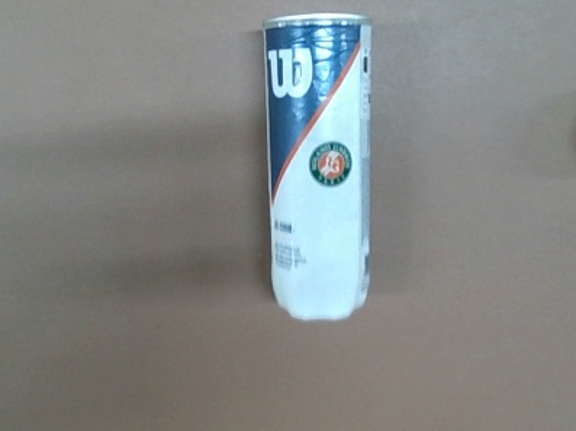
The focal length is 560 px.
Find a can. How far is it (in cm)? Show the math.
Pixel: (317, 52)
Edge pixels: (317, 13), (317, 318)
Size in the image = 318 - 13 = 305 px
Physical size ≈ 20.9 cm
Distance = focal length * physical size / size in the image = 560 * 20.9 / 305 = 38.4 cm
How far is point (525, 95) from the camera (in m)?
0.427
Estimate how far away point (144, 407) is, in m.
0.509
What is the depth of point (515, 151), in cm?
43.9
